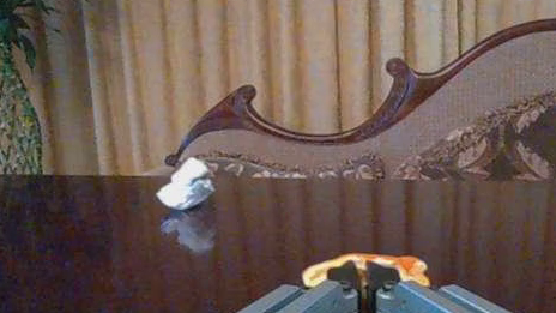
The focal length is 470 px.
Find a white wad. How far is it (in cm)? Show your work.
Position in the image: (185, 185)
Endpoints: (169, 206), (208, 167)
Apparent span = √((208 - 169)² + (206 - 167)²) = 55 px
Real span ≈ 4.6 cm
Distance = focal length · real span / apparent span = 470 · 4.6 / 55 = 39.3 cm
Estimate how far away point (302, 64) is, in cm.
221.2
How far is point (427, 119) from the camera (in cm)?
159.7
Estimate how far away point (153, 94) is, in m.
2.413
